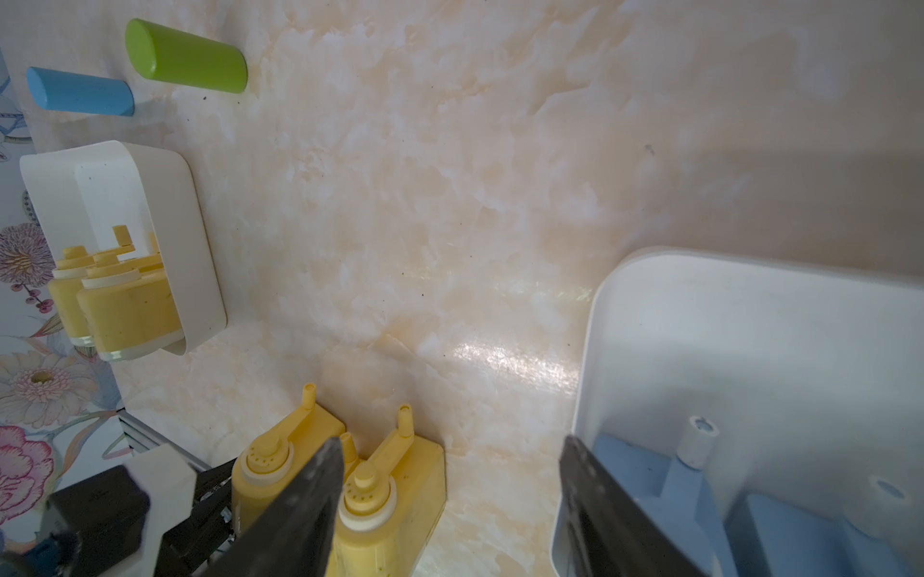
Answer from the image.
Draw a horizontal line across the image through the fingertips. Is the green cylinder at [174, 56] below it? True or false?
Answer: False
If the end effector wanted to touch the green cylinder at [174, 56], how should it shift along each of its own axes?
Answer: Left: 17.1 cm, up: 11.2 cm, forward: 16.8 cm
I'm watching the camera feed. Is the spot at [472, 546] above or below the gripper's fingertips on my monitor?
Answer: Below
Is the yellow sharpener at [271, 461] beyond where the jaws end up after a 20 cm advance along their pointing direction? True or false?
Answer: False
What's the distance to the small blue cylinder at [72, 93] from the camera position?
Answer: About 27.1 cm
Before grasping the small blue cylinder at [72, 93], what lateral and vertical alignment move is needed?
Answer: Left: 32.2 cm, up: 9.6 cm
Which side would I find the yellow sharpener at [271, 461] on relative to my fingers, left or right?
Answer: Left
